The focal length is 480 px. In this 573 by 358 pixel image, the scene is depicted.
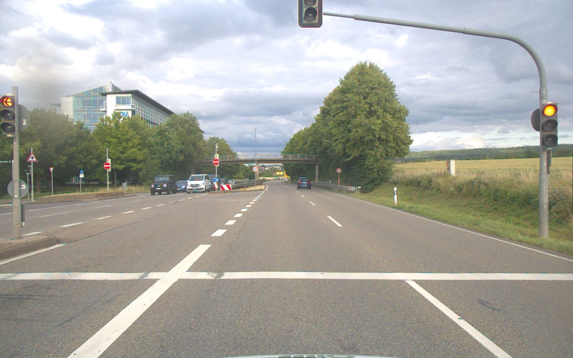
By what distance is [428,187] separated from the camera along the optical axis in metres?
34.6

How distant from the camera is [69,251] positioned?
32.8 feet

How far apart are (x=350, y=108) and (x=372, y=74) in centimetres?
513

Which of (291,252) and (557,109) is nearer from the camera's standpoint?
(291,252)

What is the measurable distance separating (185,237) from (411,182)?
98.9 ft

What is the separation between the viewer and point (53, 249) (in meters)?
10.2

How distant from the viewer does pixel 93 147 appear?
61424 mm

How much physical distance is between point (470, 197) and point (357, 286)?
21.4m

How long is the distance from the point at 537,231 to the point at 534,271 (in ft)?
22.4

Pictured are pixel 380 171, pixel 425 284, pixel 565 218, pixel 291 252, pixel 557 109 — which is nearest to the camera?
pixel 425 284

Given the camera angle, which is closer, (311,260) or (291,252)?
(311,260)

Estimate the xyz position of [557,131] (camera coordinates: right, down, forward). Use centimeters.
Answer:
(698, -111, 1263)

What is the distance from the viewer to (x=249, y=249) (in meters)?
10.1

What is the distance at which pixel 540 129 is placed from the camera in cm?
1321

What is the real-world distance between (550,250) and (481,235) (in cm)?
266

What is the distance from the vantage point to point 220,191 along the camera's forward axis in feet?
145

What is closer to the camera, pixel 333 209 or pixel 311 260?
pixel 311 260

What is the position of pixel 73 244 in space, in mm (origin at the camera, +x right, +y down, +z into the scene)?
(-4937, 1479, 10946)

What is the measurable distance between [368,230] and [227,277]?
7410mm

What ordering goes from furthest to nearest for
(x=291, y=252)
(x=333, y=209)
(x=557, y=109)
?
(x=333, y=209) → (x=557, y=109) → (x=291, y=252)

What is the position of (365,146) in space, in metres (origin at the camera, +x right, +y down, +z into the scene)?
(7.65, -2.94, 49.82)

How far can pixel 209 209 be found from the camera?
23.0 meters

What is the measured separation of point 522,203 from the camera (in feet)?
67.1
